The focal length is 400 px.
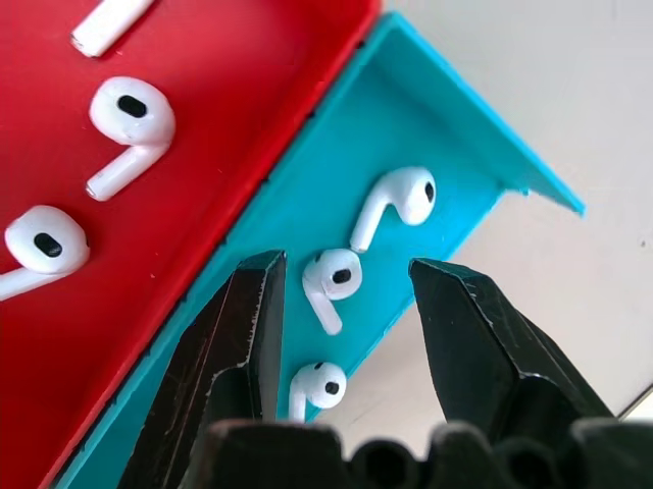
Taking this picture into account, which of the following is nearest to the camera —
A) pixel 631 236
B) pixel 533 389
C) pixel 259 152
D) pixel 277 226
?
pixel 533 389

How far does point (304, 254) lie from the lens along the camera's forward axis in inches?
4.90

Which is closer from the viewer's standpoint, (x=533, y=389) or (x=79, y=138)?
(x=533, y=389)

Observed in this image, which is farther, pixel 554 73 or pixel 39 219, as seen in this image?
pixel 554 73

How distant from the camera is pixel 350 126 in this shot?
11.1 centimetres

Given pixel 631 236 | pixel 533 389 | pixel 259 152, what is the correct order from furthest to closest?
pixel 631 236, pixel 259 152, pixel 533 389

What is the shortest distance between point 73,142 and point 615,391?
0.247 meters

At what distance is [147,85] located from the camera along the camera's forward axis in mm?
91

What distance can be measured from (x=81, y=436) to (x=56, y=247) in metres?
0.046

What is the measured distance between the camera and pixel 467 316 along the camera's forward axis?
0.076 metres

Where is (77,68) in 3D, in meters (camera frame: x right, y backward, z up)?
(-0.057, -0.093, 0.041)

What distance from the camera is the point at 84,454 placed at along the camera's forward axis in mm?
97

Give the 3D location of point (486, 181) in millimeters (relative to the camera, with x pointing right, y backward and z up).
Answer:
(53, -129, 20)

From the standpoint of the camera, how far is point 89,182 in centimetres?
9.8

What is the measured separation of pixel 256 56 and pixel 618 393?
8.85 inches

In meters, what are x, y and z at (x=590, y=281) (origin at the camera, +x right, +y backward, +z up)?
(0.109, -0.161, -0.016)

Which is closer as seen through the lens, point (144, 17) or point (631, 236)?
point (144, 17)

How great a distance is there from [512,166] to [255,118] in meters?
0.069

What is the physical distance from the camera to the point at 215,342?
0.067m

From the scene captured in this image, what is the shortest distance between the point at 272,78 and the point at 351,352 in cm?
9.4

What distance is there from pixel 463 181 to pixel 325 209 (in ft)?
0.148

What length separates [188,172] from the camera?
0.349ft

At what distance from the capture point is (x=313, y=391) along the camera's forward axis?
134mm
